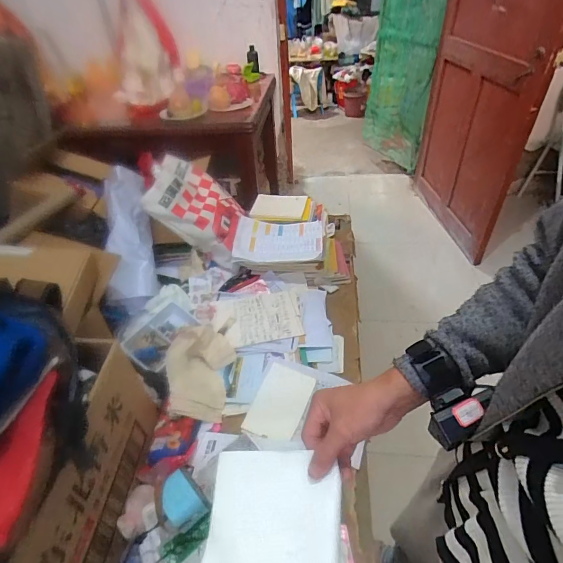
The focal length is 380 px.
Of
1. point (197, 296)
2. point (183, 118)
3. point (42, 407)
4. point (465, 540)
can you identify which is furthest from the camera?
point (183, 118)

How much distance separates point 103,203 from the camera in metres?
1.359

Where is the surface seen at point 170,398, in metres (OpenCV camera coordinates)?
(-0.272, 0.285, 0.924)

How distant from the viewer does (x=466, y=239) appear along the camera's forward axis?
1.998 metres

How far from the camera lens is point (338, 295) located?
1.261 meters

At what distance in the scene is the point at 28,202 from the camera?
1.387 m

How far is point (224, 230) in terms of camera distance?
1.324 meters

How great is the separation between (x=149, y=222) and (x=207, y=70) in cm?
164.7

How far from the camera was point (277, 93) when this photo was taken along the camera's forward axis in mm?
2456

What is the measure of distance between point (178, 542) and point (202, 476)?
122 millimetres

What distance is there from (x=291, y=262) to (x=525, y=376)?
3.278ft

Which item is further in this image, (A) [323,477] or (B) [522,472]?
(A) [323,477]

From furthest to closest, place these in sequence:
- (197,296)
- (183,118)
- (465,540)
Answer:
(183,118)
(197,296)
(465,540)

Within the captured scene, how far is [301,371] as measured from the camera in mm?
1010

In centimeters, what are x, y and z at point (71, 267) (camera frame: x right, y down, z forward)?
(-62.1, -4.3, 112.0)

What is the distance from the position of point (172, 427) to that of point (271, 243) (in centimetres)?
67.9

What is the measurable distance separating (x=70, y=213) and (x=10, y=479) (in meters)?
1.019

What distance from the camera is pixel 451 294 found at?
2.067 meters

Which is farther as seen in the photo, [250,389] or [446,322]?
[250,389]

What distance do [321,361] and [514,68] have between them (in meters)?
1.643

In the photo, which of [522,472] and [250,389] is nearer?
[522,472]

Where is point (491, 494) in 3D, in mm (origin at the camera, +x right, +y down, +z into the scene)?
(179, 182, 323)

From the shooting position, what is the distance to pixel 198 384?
3.237ft
